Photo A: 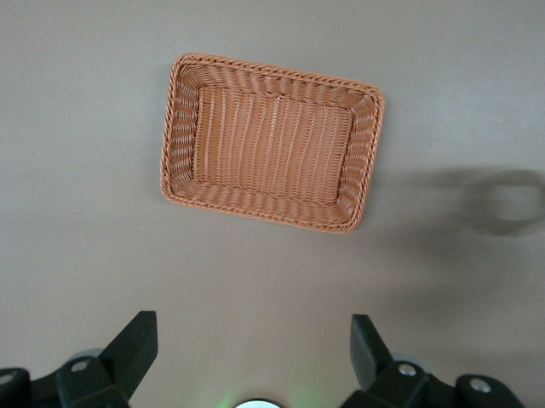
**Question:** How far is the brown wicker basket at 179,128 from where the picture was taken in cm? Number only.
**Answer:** 56

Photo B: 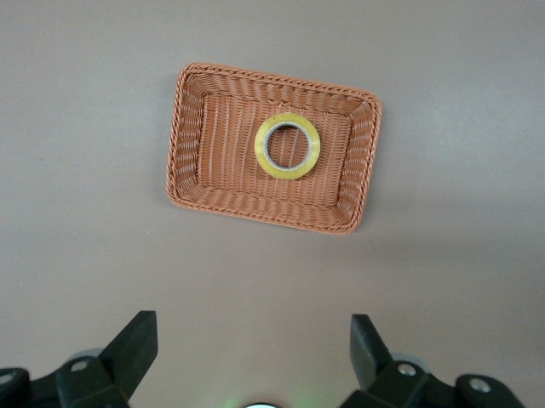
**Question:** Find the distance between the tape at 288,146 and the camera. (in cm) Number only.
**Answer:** 61

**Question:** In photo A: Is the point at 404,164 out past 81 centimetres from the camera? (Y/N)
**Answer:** N

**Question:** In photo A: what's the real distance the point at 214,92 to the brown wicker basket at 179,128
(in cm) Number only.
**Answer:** 9

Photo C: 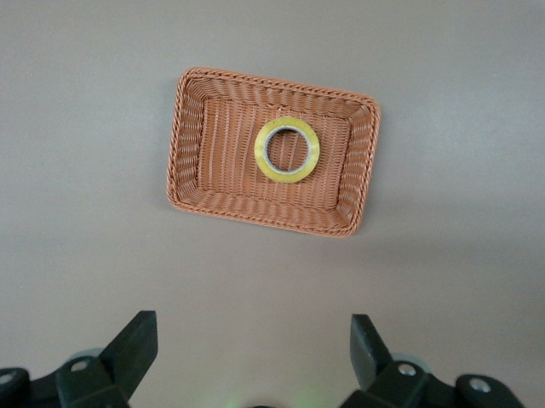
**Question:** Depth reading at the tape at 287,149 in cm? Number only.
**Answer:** 62

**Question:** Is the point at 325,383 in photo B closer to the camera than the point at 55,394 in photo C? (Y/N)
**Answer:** N

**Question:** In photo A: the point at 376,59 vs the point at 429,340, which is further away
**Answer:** point at 429,340

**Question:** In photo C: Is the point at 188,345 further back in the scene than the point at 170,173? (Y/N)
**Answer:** Y

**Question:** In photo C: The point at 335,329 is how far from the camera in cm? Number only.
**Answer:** 67

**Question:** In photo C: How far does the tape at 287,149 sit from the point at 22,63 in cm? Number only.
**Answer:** 52

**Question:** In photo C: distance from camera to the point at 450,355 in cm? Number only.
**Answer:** 67

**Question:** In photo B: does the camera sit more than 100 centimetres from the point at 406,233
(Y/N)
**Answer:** N

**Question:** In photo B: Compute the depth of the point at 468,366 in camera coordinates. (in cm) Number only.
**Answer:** 67

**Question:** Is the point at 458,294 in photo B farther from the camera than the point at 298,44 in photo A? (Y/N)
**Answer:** Y

